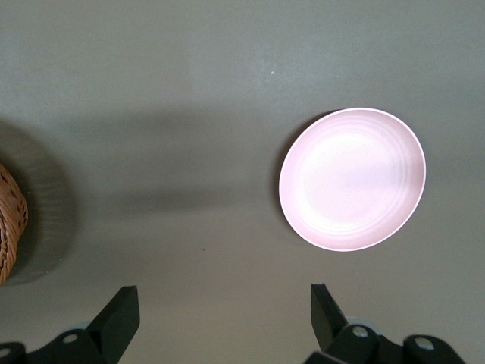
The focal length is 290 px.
Suppose the picture is shown in a mirror. Does the pink plate near (x=352, y=177) then appear on the left? -> yes
If the image were mirrored left to right before planning, on which side, left or right, would the wicker basket near (x=14, y=215) appear? -> right
